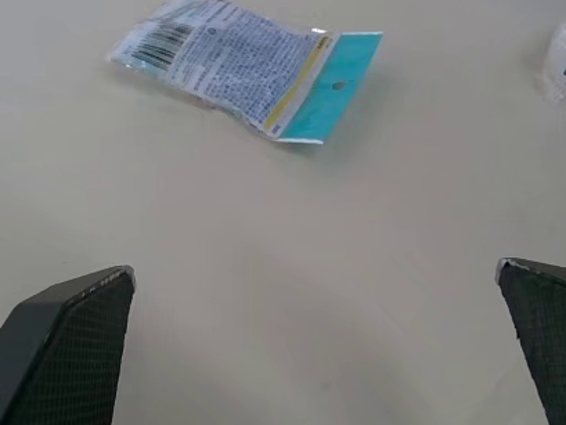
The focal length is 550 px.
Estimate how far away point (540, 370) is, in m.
0.089
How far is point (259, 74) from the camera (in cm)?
21.8
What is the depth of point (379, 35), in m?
0.234
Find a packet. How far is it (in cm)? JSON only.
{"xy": [288, 82], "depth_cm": 22.1}
